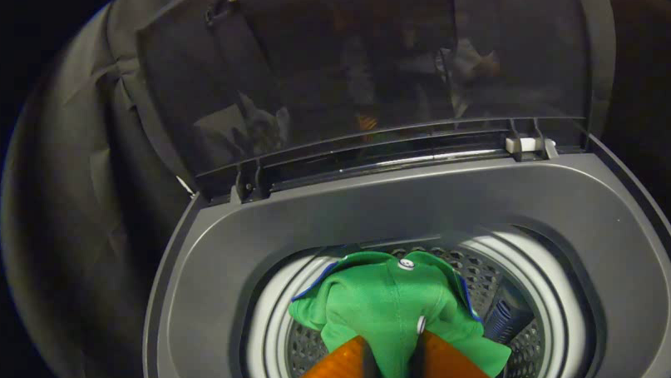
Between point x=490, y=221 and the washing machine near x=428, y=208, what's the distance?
0.061 meters.
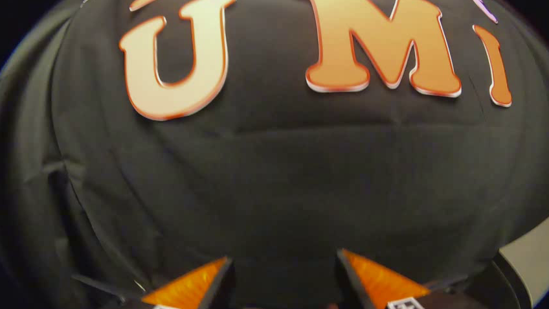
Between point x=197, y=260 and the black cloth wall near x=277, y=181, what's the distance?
0.440 meters.
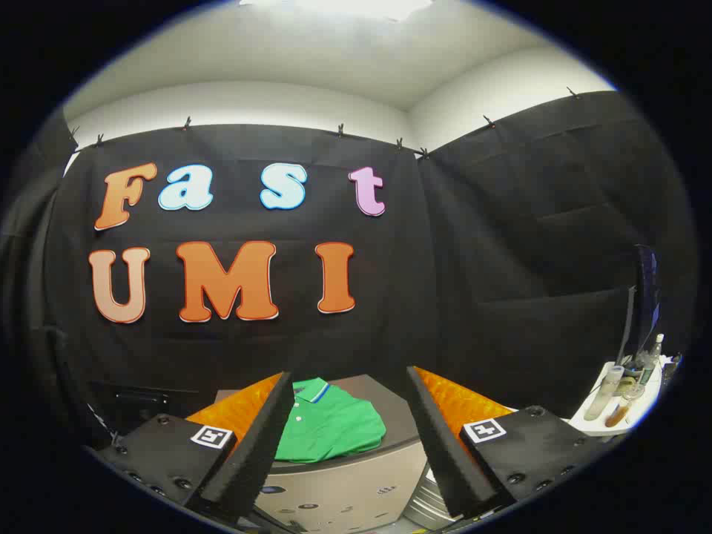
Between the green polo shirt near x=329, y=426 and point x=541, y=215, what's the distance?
1.056 meters.
